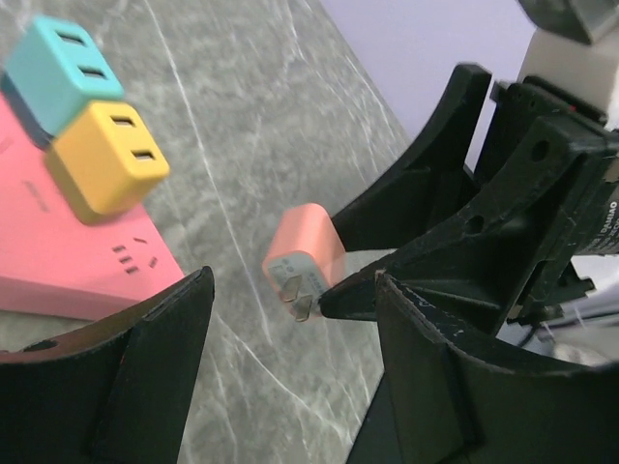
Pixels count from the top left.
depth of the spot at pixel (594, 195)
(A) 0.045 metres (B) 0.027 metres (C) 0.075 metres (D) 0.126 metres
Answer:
D
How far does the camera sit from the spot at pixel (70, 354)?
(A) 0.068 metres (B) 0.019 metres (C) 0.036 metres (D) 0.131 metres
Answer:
A
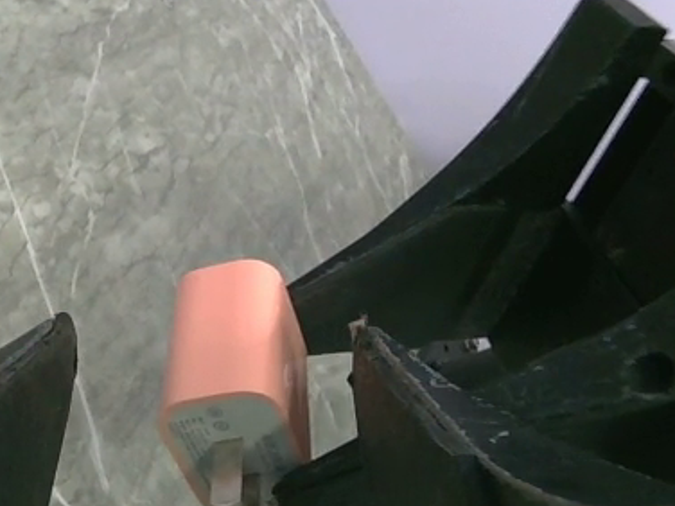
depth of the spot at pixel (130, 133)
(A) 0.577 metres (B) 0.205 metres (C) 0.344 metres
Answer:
C
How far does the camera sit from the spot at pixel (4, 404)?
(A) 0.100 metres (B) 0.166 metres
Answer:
A
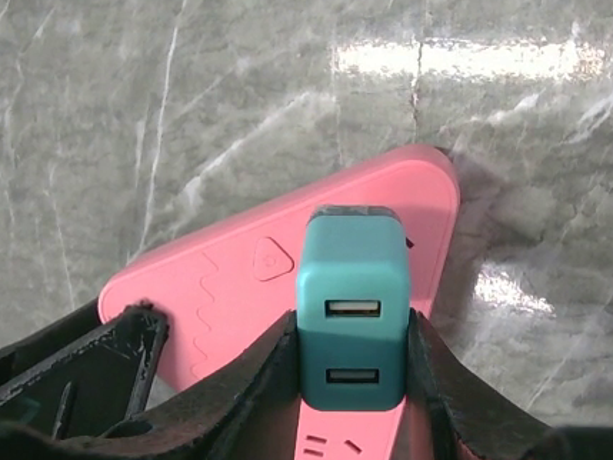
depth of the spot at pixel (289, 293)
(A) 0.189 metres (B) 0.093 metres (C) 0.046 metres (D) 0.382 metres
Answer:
A
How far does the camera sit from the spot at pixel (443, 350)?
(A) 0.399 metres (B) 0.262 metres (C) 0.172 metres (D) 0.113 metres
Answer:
D
